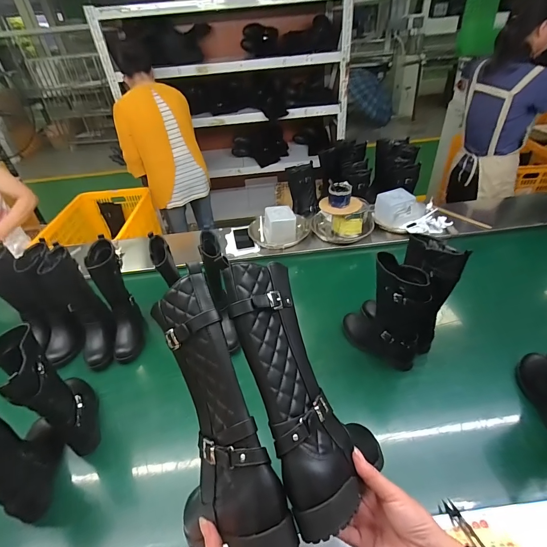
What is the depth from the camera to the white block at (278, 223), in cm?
125.9
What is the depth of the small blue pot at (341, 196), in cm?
124.0
